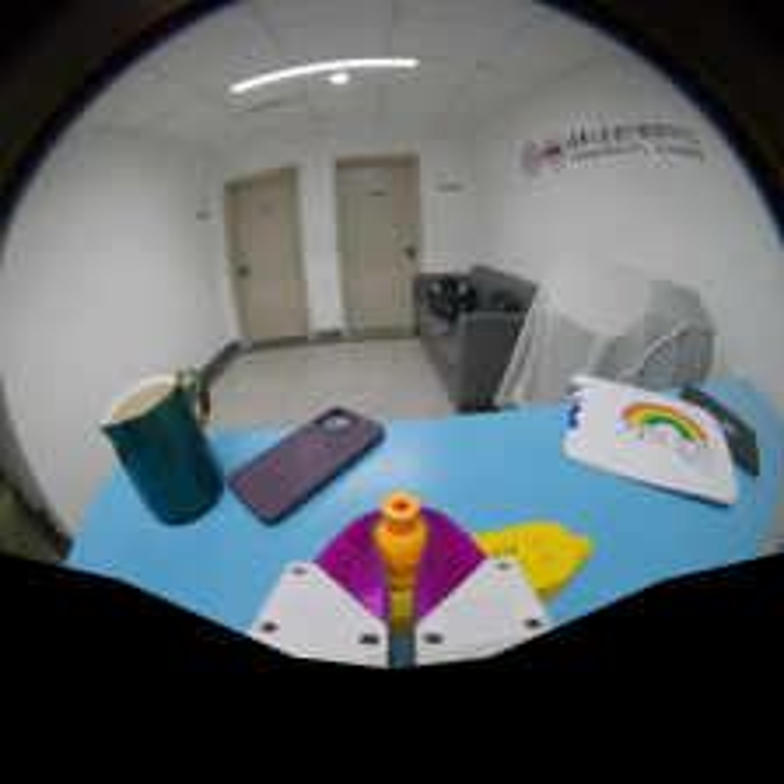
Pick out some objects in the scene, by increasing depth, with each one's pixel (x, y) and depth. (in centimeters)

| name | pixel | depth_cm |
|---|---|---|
| yellow plastic object | [400, 600] | 14.0 |
| yellow plastic object | [547, 554] | 15.8 |
| green ceramic pitcher | [162, 446] | 18.9 |
| purple phone case | [285, 477] | 26.4 |
| white sheet | [596, 320] | 68.5 |
| gray sofa | [470, 362] | 164.3 |
| black bag | [502, 302] | 204.3 |
| black bag | [449, 299] | 251.4 |
| beige door | [379, 201] | 290.4 |
| beige door | [267, 267] | 311.8 |

